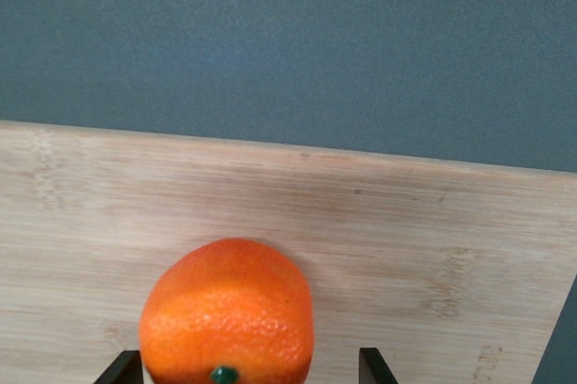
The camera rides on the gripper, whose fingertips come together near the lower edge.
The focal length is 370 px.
Does aligning the hand with the wooden cutting board @ column 439, row 263 involve moving right? Return a boolean.

true

what sideways move puts the gripper in line with the orange @ column 227, row 320, in m? Use signs: + is right.

-0.005

How far should I advance the hand so its fingertips are level with the wooden cutting board @ column 439, row 263, in m?

0.006

Please tell me the depth of the orange @ column 227, row 320 as seen from the camera. (Unit: m)

0.121

Relative to the claw's center line in the wrist camera, how far up or down is the wooden cutting board @ column 439, row 263, in m? Positive means down.

-0.048

